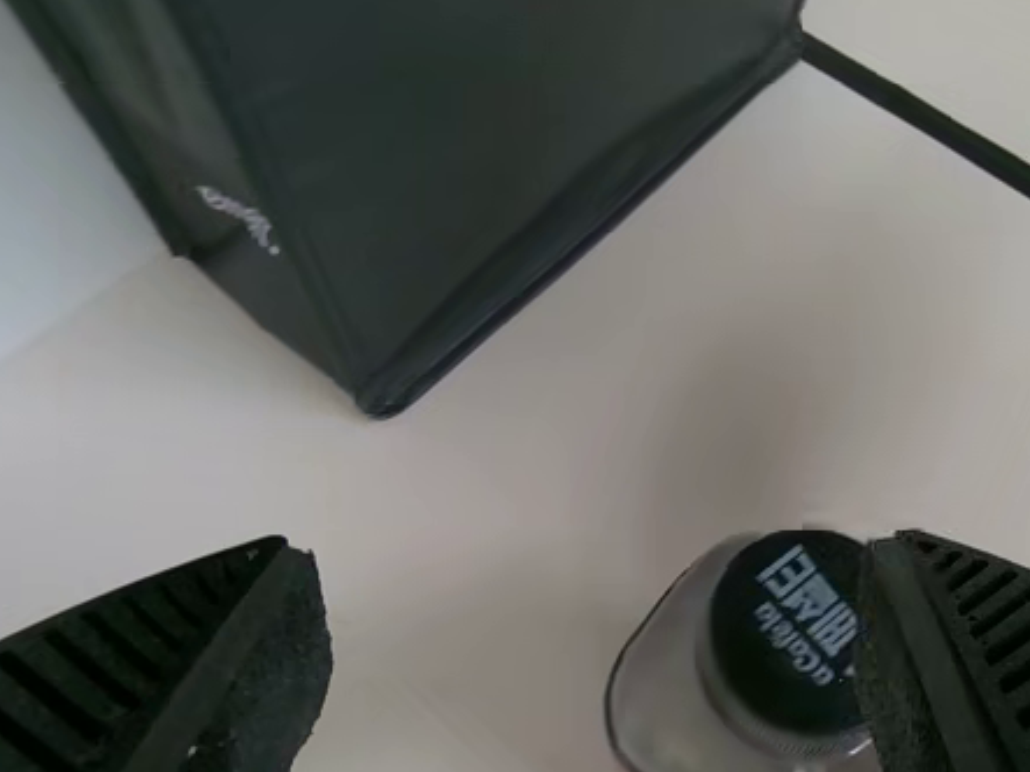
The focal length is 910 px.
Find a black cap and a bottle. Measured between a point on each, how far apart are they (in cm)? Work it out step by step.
Black cap: at (784, 615), depth ≈ 17.9 cm
Bottle: at (738, 735), depth ≈ 17.9 cm
Gap across the image ≈ 2.6 cm
Depth gap = 17.9 − 17.9 = 0.0 cm
Total distance = √(gap across the image² + depth gap²) = √(2.6² + 0.0²) = 2.6 cm
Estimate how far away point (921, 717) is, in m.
0.09
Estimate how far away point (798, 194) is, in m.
0.41
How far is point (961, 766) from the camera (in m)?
0.08
